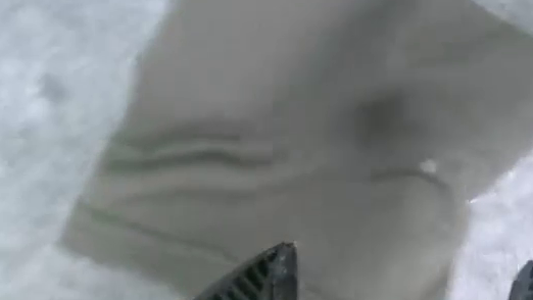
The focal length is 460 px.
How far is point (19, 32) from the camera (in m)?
0.192
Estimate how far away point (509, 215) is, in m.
0.243
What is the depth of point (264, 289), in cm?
11.4
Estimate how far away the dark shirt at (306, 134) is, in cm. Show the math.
True size ≈ 16.8 cm
Endpoints: (139, 60), (468, 207)
Size in the image = sqrt((468 - 139)^2 + (207 - 60)^2) = 360 px
Distance from the camera = focal length * true size / size in the image = 460 * 16.8 / 360 = 21.5 cm
